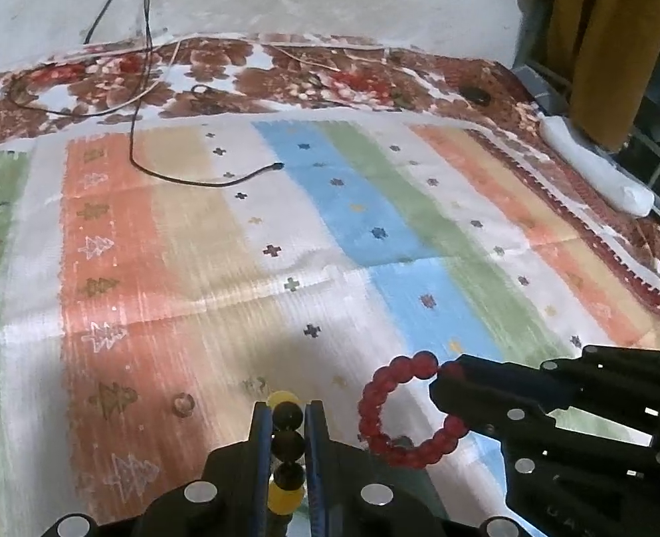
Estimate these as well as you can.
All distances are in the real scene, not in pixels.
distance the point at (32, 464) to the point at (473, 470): 357 mm
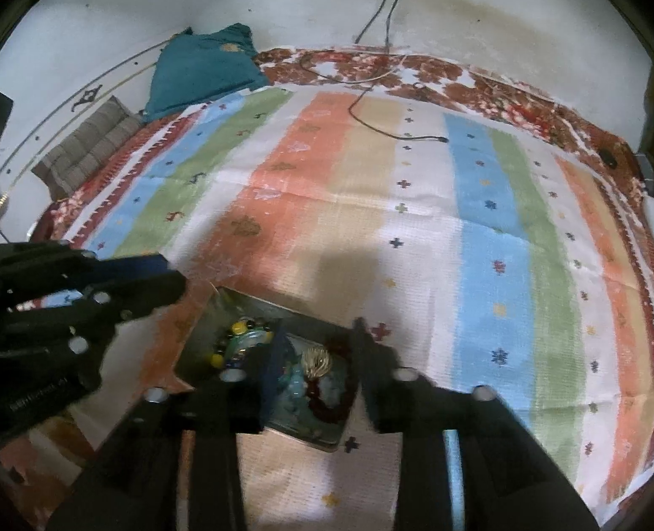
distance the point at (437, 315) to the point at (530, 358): 133 mm
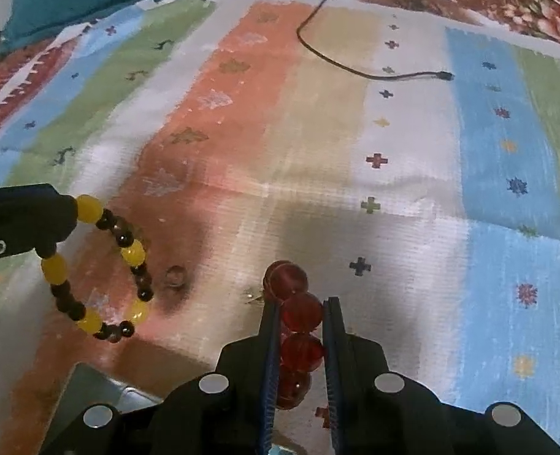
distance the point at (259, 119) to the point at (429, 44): 286 mm
